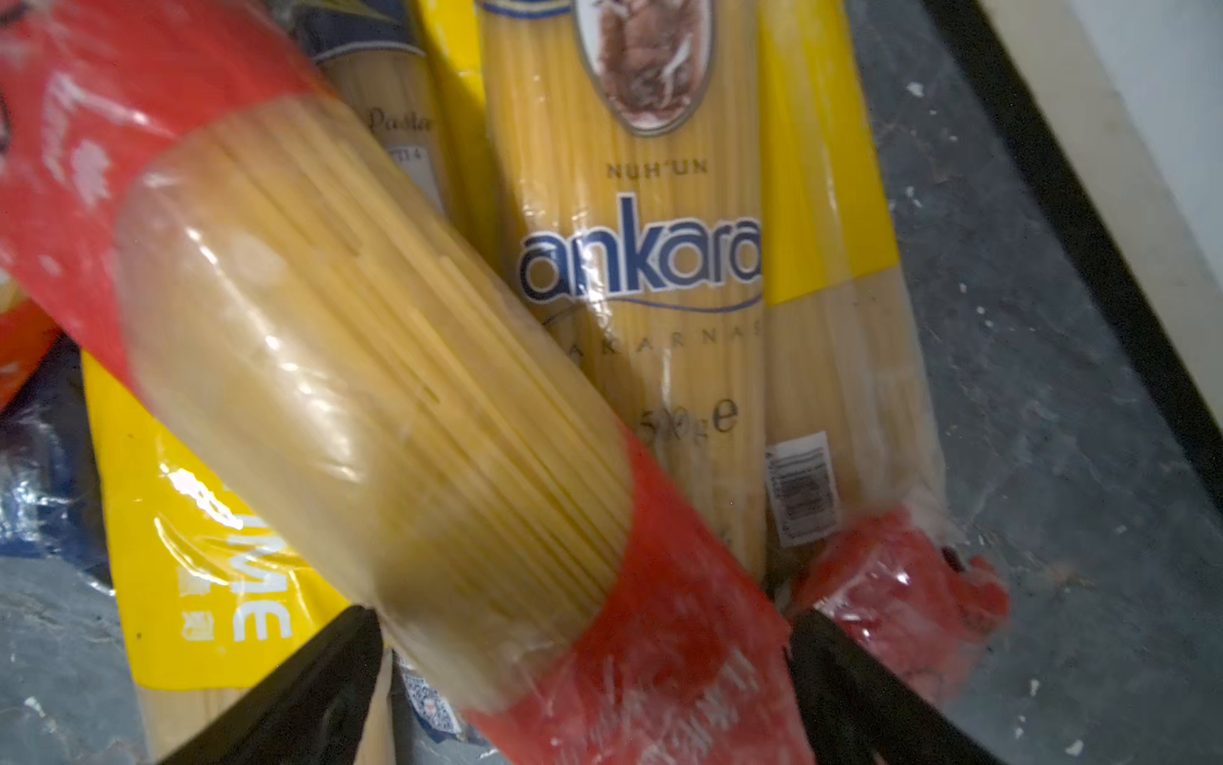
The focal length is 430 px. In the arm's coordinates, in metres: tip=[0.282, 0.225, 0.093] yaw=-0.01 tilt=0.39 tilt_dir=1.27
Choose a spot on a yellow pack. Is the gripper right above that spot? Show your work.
Yellow pack: pixel (223, 601)
Where the gripper would land: (582, 626)
Gap right in the image ≈ -0.102 m
Gap up in the image ≈ -0.013 m (measured parallel to the ground, though from here the point appears above the landing spot)
Image right, in the arm's axes = (cos(yaw), sin(yaw)) = (cos(-0.01), sin(-0.01)) = (1.000, -0.010)
Image up, in the arm's axes = (-sin(yaw), cos(yaw)) = (0.010, 1.000)
Move = gap right * image right + gap up * image up = -0.102 * (1.000, -0.010) + (-0.013) * (0.010, 1.000) = (-0.102, -0.012) m
Goal = tip + move = (0.282, 0.225) + (-0.102, -0.012) = (0.180, 0.213) m
Length of the move = sqrt((-0.102)^2 + (-0.012)^2) = 0.103 m
Lined up (within 0.02 m)? 0.103 >= 0.02, so no
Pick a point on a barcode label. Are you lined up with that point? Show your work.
Barcode label: pixel (804, 500)
Where the gripper would land: (582, 626)
Gap right in the image ≈ 0.089 m
Gap up in the image ≈ 0.003 m
Image right, in the arm's axes = (cos(yaw), sin(yaw)) = (cos(-0.01), sin(-0.01)) = (1.000, -0.010)
Image up, in the arm's axes = (-sin(yaw), cos(yaw)) = (0.010, 1.000)
Move = gap right * image right + gap up * image up = 0.089 * (1.000, -0.010) + 0.003 * (0.010, 1.000) = (0.089, 0.002) m
Goal = tip + move = (0.282, 0.225) + (0.089, 0.002) = (0.371, 0.227) m
Length of the move = sqrt(0.089^2 + 0.002^2) = 0.089 m
Lined up (within 0.02 m)? 0.089 >= 0.02, so no
